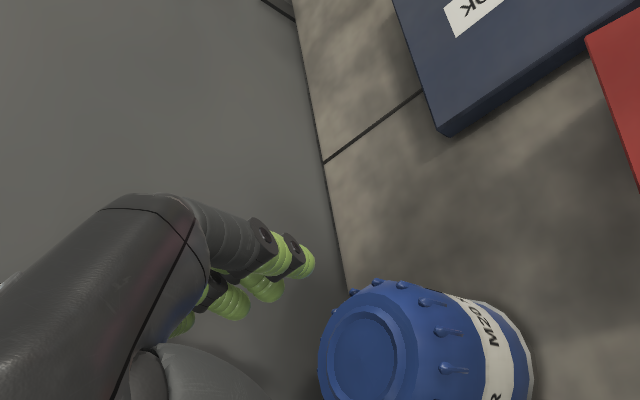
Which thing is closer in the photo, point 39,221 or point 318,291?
point 39,221

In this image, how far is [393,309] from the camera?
0.23 meters

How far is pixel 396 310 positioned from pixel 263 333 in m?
0.10

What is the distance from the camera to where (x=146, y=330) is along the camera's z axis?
0.323ft

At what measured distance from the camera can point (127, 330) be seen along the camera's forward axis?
94 millimetres

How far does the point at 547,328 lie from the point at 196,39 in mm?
311

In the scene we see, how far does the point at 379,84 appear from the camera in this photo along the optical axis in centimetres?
41.5

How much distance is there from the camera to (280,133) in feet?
1.39

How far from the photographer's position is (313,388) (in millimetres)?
316

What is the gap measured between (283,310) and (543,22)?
0.23 m

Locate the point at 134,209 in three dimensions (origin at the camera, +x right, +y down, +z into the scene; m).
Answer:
(-0.044, 0.002, 0.125)

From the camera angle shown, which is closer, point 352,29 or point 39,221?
point 39,221

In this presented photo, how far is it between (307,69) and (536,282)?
0.29 m

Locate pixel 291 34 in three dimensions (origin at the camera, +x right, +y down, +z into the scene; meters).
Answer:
(-0.028, -0.161, 0.519)

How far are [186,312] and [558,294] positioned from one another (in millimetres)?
215

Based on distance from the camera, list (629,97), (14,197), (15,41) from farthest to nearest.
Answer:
(15,41) > (14,197) > (629,97)

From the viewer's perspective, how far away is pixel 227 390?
0.10m

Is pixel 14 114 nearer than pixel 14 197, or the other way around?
pixel 14 197

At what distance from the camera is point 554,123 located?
300 mm

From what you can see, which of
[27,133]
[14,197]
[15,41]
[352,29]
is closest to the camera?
[14,197]

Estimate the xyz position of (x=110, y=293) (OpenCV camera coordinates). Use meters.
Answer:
(-0.038, 0.017, 0.096)

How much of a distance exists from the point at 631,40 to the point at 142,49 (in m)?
0.28

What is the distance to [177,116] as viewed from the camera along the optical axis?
34.8 cm
